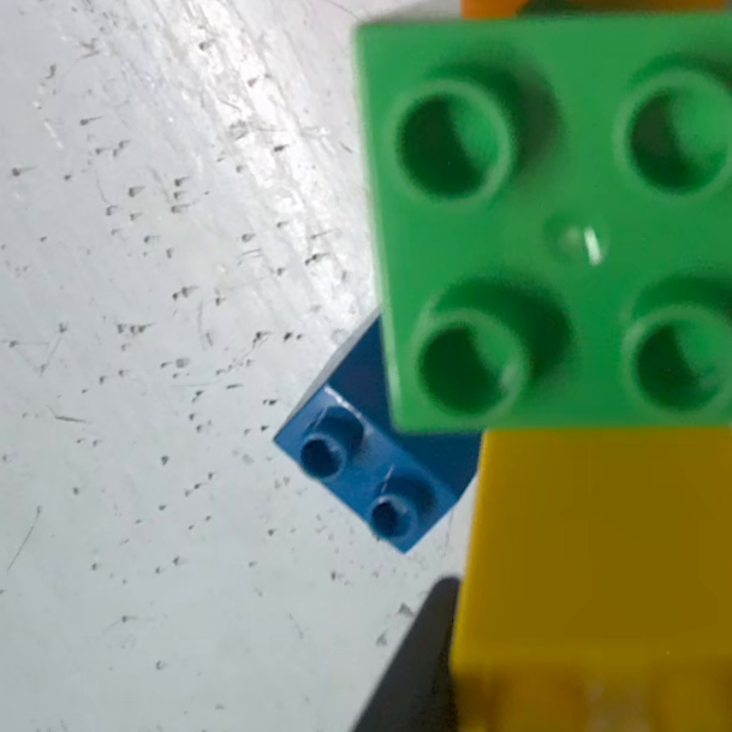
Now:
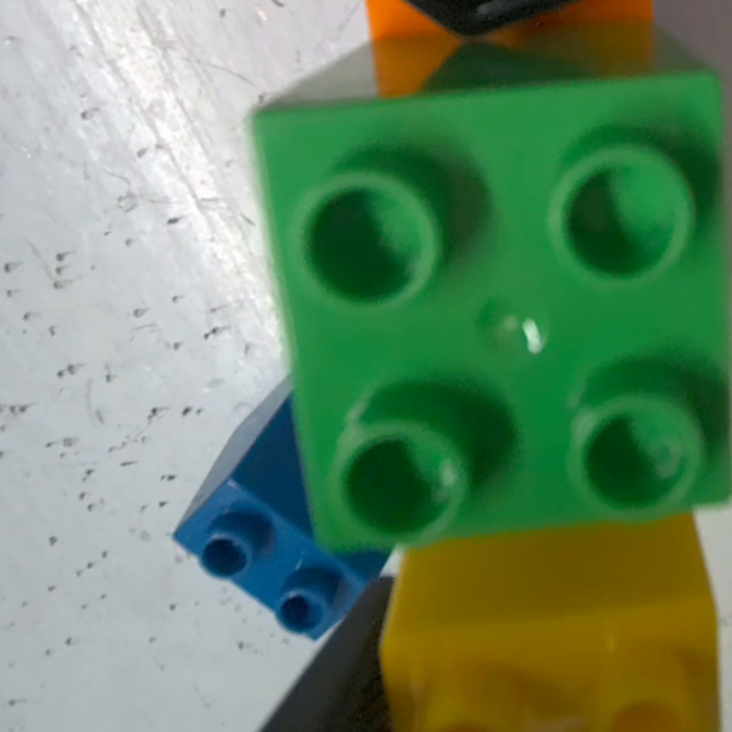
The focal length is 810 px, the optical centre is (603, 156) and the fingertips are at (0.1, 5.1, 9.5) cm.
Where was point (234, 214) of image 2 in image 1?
[334, 143]
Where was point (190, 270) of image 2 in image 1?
[293, 197]
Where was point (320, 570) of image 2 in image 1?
[407, 480]
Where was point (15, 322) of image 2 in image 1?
[136, 244]
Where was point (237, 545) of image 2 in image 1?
[331, 446]
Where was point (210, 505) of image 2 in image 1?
[308, 412]
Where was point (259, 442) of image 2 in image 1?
[350, 355]
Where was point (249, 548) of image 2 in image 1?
[342, 451]
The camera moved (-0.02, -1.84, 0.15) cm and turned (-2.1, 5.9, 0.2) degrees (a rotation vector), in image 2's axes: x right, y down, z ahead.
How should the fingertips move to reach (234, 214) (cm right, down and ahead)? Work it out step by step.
Same point in image 1: (334, 143)
Lens distortion: small
Without the rotation = (334, 143) rotated by (2.1, -5.9, -0.2) degrees = (237, 113)
Parallax in y = 113 - 214 = -101 px
Pixels from centre = 113 - 156 = -43 px
Depth = (focal length * move down - pixels from centre * move ahead) / parallax = (810 * (-1.84) - (-43) * 0.15) / (-101) = (-1490.4 - (-6.45)) / (-101) = -1483.95 / (-101) = 14.7 cm
Right of the camera = (x - centre x) * depth / focal length = (234 - 603) * 14.7 / 810 = -6.7 cm
Down from the camera = (y - centre y) * depth / focal length = (214 - 156) * 14.7 / 810 = 1.1 cm
Offset = (right, down, depth) - fingertips = (-6.7, 1.1, 14.7) - (0.1, 5.1, 9.5) = (-6.8, -4.0, 5.2) cm
Between the fingers? no
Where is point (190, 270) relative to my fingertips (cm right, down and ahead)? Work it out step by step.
Same point in image 1: (293, 197)
Lens distortion: small
Without the rotation = (293, 197) rotated by (2.1, -5.9, -0.2) degrees = (194, 170)
Parallax in y = 170 - 270 = -100 px
Pixels from centre = 170 - 156 = 14 px
Depth = (focal length * move down - pixels from centre * move ahead) / parallax = (810 * (-1.84) - 14 * 0.15) / (-100) = (-1490.4 - 2.1) / (-100) = -1492.5 / (-100) = 14.9 cm
Right of the camera = (x - centre x) * depth / focal length = (190 - 603) * 14.9 / 810 = -7.6 cm
Down from the camera = (y - centre y) * depth / focal length = (270 - 156) * 14.9 / 810 = 2.1 cm
Offset = (right, down, depth) - fingertips = (-7.6, 2.1, 14.9) - (0.1, 5.1, 9.5) = (-7.7, -3.0, 5.4) cm
Between the fingers? no
